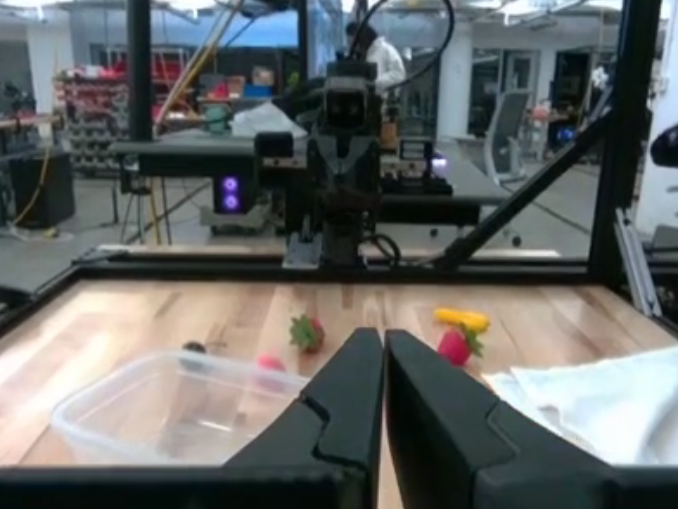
**Question:** Can you see whether pixel <30, 350> or pixel <670, 459> is farther from the camera?
A: pixel <670, 459> B: pixel <30, 350>
**Answer:** B

**Question:** Okay, pixel <654, 9> versus pixel <166, 367>: which one's closer to the camera?
A: pixel <166, 367> B: pixel <654, 9>
**Answer:** A

**Question:** How far are pixel <365, 186> and pixel <640, 14> from each other?
A: 8.4 centimetres B: 4.0 centimetres C: 37.0 centimetres D: 17.6 centimetres
**Answer:** C

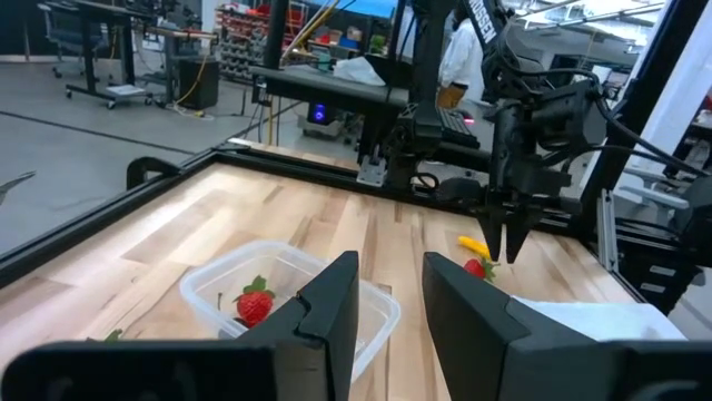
**Question:** Can you see whether pixel <310, 207> or pixel <59, 20> is farther from the camera?
A: pixel <59, 20> B: pixel <310, 207>
**Answer:** A

**Question:** Okay, pixel <155, 72> versus pixel <61, 236>: which one's closer to the camera?
A: pixel <155, 72> B: pixel <61, 236>
**Answer:** B

**Question:** How far are pixel <61, 236> and pixel <190, 56> from each other?
A: 175.4 centimetres B: 363.6 centimetres
**Answer:** B

